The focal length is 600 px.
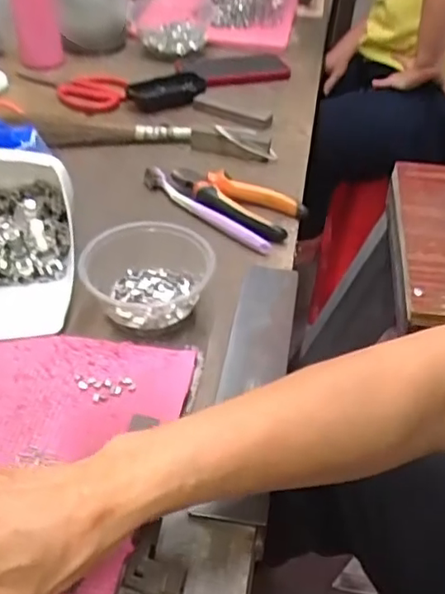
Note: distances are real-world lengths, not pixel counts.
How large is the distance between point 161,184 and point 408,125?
29.49 inches

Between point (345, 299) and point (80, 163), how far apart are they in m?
0.450

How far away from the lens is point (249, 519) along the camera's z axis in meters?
0.376

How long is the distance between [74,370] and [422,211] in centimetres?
46.5

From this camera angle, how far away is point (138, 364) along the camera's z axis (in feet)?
1.487

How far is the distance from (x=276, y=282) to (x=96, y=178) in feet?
0.861

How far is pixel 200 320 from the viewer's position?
509 millimetres

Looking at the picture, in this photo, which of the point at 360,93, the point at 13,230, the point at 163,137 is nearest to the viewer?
the point at 13,230

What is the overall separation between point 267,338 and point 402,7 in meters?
0.961

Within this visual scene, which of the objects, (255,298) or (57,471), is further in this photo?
(255,298)

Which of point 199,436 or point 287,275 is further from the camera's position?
point 287,275

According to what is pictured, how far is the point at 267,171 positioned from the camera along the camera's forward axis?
0.726m

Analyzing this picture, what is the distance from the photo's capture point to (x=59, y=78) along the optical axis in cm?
86.3

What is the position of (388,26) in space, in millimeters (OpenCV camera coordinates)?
(339, -553, 1195)

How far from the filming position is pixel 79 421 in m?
0.418

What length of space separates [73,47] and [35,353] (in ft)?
2.347

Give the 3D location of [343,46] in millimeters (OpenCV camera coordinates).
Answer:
(277, -571, 1342)

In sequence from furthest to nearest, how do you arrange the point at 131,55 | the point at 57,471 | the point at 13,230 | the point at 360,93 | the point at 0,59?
the point at 360,93 > the point at 131,55 > the point at 0,59 > the point at 13,230 > the point at 57,471

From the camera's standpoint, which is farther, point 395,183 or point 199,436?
point 395,183

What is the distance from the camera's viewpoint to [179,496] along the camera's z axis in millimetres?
314

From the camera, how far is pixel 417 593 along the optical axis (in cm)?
51.9

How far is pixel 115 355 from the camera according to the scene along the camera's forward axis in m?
0.461

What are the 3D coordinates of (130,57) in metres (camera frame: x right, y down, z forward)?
(-0.150, -0.392, 0.975)
